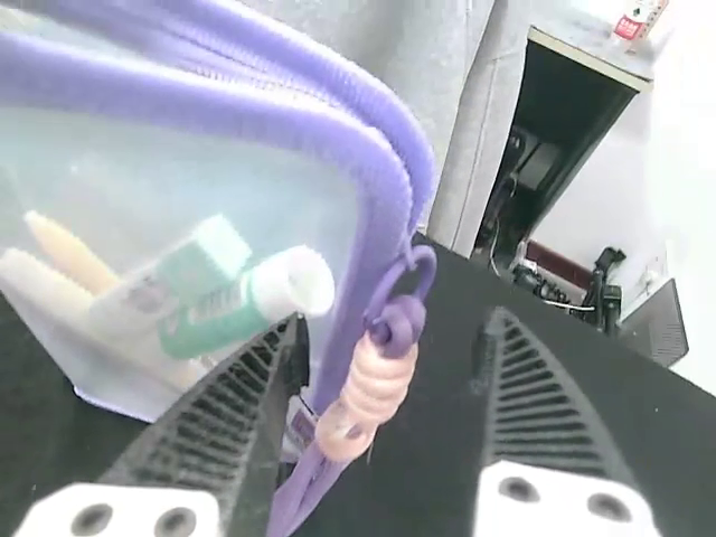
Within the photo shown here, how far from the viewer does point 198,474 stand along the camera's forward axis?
8.8cm

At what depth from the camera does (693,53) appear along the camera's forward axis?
1.243 meters

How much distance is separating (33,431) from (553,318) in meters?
0.353

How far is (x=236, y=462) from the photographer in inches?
3.62

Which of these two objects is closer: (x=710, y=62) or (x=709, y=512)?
(x=709, y=512)

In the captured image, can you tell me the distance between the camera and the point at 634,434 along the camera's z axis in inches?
13.73

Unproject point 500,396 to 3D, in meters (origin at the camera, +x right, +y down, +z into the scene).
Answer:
(0.028, 0.025, 0.096)

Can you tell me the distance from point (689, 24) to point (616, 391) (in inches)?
50.89

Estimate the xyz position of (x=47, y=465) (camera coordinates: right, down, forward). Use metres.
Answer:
(-0.135, 0.089, 0.224)

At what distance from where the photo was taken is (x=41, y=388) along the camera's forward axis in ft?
0.805

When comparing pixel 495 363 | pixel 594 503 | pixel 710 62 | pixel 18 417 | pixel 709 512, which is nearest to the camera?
pixel 594 503

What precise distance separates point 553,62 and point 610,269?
2.107 feet

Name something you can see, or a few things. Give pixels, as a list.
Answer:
- stationery (214, 295)

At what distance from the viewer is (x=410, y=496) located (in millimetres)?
271

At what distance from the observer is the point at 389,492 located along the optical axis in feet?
0.881

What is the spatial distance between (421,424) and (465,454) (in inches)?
1.19

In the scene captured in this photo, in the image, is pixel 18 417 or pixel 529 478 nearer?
pixel 529 478

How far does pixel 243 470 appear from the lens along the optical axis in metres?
0.090
